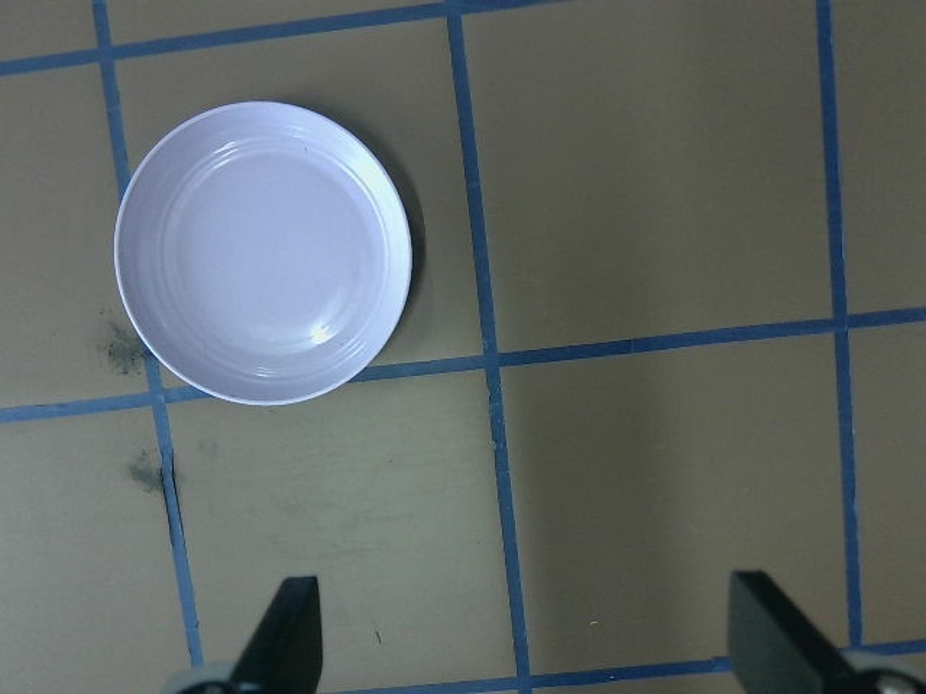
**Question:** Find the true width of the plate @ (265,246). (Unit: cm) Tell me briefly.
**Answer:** 20 centimeters, roughly.

